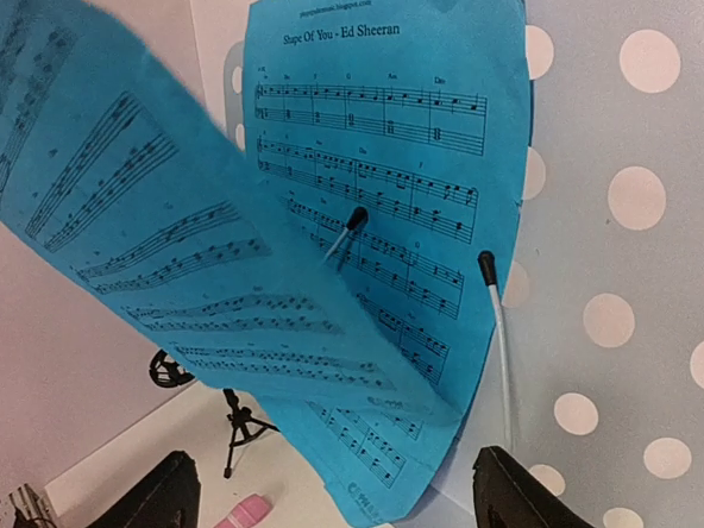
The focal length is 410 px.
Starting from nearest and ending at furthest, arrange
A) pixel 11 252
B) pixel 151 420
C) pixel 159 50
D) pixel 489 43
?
pixel 489 43 → pixel 11 252 → pixel 159 50 → pixel 151 420

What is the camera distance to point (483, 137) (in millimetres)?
140

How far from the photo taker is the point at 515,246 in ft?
0.482

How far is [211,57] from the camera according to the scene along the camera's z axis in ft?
2.517

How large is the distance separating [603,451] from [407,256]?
0.410 ft

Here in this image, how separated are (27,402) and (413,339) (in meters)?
0.839

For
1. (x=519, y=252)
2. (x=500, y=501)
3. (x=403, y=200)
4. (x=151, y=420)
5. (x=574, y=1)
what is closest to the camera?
(x=500, y=501)

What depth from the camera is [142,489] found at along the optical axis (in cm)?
7.0

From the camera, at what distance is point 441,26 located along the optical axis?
13.4 centimetres

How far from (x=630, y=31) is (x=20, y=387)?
953mm

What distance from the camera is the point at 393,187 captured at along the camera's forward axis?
17.6 centimetres

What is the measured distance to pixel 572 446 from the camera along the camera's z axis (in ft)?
0.502

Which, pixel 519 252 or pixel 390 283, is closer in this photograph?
pixel 519 252

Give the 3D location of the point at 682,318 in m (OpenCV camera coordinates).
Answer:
(0.108, 0.017, 0.103)

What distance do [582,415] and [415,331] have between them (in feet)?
0.287

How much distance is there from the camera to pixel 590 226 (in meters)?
0.125

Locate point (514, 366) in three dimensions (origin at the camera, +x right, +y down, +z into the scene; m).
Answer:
(0.070, 0.044, 0.163)

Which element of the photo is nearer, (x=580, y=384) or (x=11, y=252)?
(x=580, y=384)

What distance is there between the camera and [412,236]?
0.177 m

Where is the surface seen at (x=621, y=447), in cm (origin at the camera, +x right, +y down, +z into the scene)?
(11.2, 7.5, 13.2)

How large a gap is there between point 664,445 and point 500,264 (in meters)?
0.101

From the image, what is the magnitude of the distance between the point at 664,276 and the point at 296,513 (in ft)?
2.305

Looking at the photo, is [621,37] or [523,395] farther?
[523,395]
